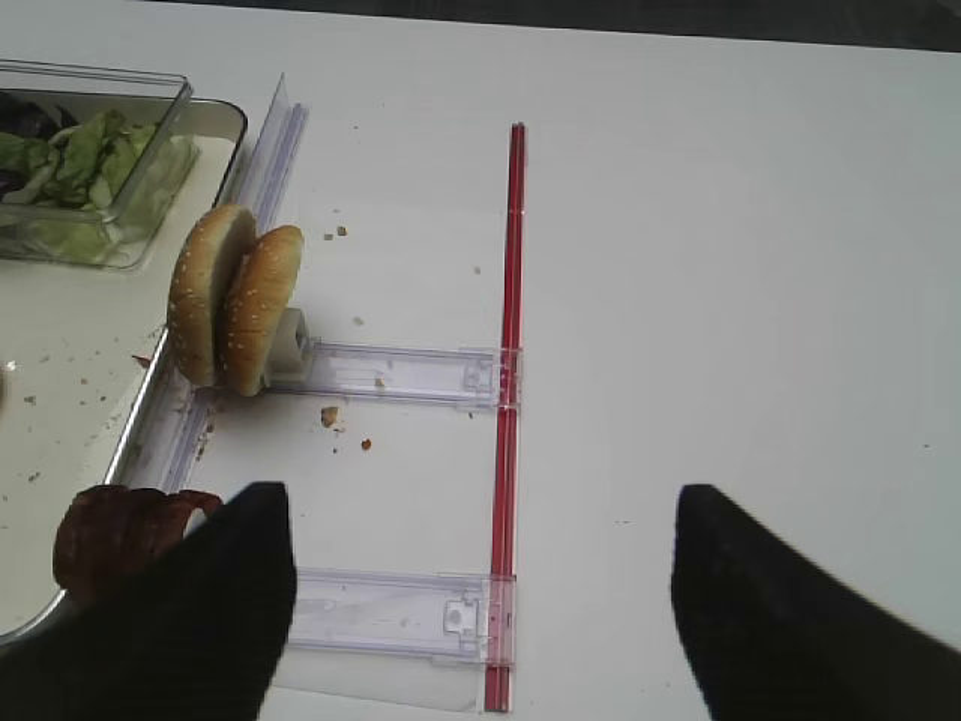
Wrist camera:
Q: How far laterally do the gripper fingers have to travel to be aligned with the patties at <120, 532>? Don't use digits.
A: left: fourteen centimetres
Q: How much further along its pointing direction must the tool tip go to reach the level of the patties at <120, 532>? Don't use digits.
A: thirteen centimetres
